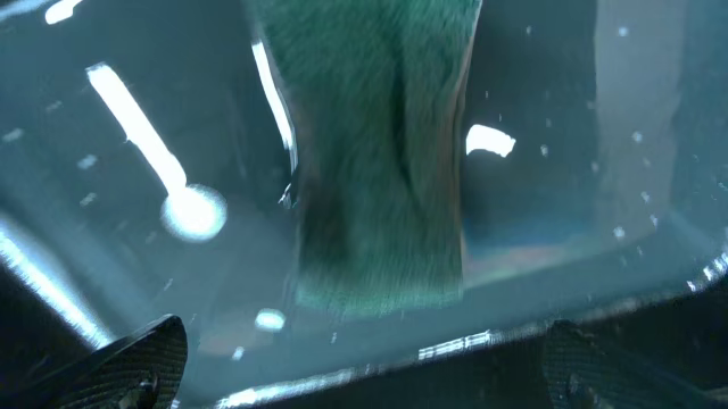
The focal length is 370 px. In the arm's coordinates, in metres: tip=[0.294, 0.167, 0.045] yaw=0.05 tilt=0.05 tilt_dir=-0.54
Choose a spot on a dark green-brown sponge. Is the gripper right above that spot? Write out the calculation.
Dark green-brown sponge: at (370, 56)
Spot straight below the gripper: (357, 239)
Gap right in the picture ≈ 0.003 m
Gap up in the picture ≈ 0.064 m
Picture right, in the arm's axes = (cos(yaw), sin(yaw)) = (cos(0.05), sin(0.05)) = (0.999, 0.050)
Picture up, in the arm's axes = (-sin(yaw), cos(yaw)) = (-0.050, 0.999)
Move = gap right · picture right + gap up · picture up = 0.003 · (0.999, 0.050) + 0.064 · (-0.050, 0.999) = (0.000, 0.064) m
New position = tip + move = (0.294, 0.167) + (0.000, 0.064) = (0.294, 0.231) m
Distance to move = √(0.000² + 0.064²) = 0.064 m
Lined up (within 0.02 m)? 0.064 ≥ 0.02, so no
